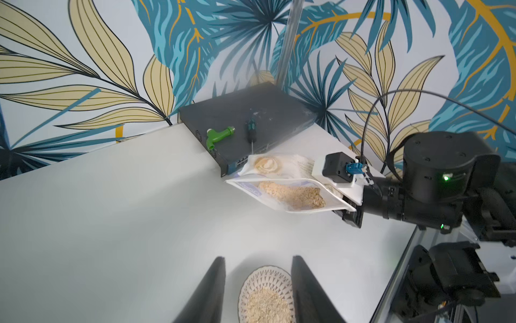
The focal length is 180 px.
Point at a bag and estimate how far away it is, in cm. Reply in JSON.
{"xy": [275, 177], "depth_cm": 26.4}
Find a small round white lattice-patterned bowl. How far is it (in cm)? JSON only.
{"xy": [271, 277], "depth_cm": 34.9}
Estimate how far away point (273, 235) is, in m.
0.438
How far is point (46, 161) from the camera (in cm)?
46.4
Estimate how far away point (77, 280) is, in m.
0.327
